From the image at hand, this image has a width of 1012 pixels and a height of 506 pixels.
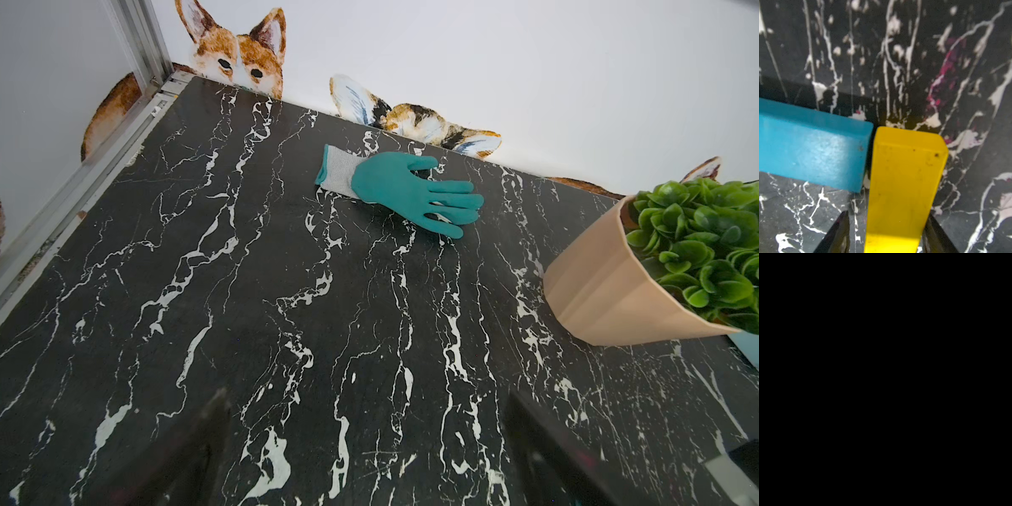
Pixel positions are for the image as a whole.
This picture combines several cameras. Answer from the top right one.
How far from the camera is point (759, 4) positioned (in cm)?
6.0

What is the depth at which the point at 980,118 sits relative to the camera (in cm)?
6.9

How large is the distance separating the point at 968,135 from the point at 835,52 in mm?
67

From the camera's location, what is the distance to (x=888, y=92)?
0.068 metres

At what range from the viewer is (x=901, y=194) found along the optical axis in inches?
2.72

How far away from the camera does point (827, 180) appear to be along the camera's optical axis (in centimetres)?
7.1

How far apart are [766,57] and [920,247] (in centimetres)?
13.5

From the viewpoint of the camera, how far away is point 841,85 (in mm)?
69

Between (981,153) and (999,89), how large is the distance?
0.094ft

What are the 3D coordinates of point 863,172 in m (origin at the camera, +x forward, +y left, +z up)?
(0.068, 0.010, -0.019)

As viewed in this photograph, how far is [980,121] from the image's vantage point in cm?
6.9

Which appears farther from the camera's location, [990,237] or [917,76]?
[990,237]

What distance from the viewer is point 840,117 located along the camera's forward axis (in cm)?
6.9

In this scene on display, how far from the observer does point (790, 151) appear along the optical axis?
0.217 feet

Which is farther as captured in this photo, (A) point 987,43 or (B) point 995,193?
(B) point 995,193

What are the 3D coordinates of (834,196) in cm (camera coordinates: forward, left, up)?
(9.5, 3.1, -4.0)

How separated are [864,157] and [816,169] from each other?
0.075ft

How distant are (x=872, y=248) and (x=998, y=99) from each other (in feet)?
0.310

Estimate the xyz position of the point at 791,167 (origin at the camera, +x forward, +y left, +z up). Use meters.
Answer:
(0.070, 0.042, -0.017)

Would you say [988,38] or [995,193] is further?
[995,193]

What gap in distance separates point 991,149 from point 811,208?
0.110 meters
